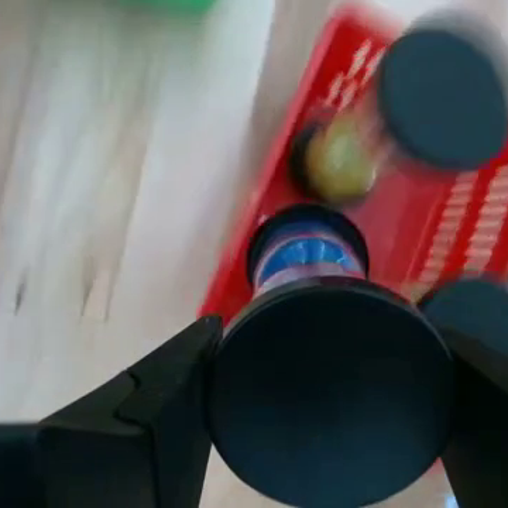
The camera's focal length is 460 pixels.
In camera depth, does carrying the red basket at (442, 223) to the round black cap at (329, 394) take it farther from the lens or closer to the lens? Closer
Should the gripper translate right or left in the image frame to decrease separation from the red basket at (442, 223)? Right
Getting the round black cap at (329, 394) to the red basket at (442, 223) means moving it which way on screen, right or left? Right
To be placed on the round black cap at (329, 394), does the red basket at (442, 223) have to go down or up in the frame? Down
